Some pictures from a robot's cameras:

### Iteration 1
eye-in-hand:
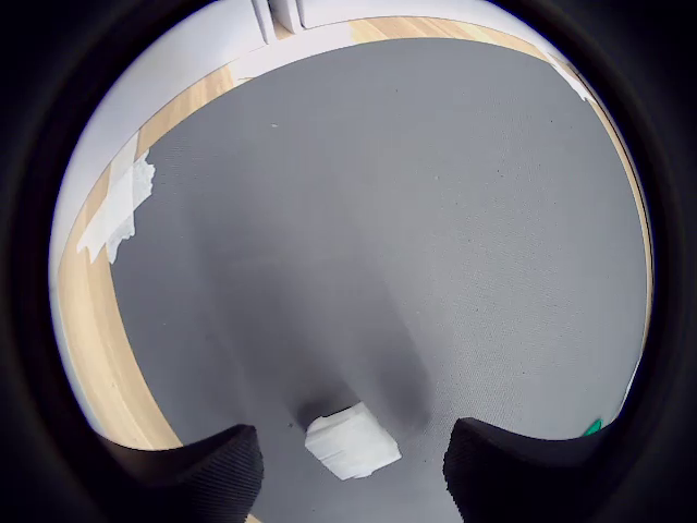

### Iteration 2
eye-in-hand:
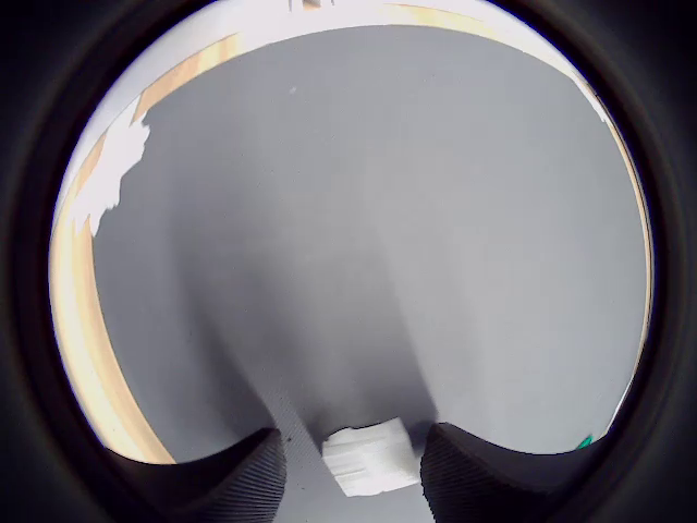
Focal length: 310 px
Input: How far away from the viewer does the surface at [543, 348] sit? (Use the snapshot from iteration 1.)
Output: 9.6 cm.

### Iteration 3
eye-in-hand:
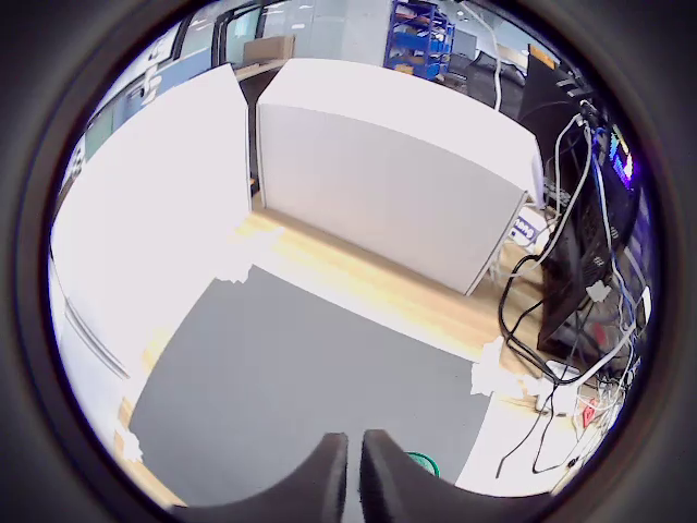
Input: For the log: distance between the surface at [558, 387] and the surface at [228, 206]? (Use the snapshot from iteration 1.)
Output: 16.1 cm.

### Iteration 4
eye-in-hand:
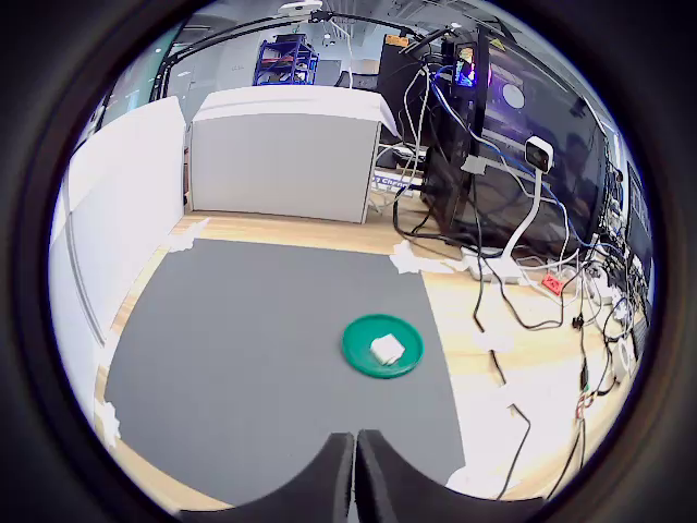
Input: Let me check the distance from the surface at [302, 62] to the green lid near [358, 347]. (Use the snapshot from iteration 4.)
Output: 440.5 cm.
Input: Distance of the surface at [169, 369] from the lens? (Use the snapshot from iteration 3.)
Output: 29.0 cm.
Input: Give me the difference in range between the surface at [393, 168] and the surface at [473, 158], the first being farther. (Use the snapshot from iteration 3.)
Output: 5.4 cm.
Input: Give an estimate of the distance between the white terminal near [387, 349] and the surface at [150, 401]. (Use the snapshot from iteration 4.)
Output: 26.4 cm.
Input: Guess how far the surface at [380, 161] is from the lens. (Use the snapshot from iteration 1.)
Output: 10.0 cm.
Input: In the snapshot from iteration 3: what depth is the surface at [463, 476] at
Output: 23.6 cm.
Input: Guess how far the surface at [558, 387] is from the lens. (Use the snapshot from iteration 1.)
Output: 9.5 cm.
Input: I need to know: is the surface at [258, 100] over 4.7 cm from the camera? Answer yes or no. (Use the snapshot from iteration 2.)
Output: Yes.
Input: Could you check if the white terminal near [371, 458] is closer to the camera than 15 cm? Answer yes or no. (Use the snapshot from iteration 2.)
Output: Yes.
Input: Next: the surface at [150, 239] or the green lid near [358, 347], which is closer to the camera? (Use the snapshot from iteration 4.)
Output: The green lid near [358, 347].
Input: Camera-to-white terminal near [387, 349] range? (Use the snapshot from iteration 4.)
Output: 29.8 cm.
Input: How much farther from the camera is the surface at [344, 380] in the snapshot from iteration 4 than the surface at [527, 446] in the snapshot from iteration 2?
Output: 19.2 cm.
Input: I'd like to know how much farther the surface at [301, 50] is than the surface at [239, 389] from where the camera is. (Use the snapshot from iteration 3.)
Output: 268.5 cm.
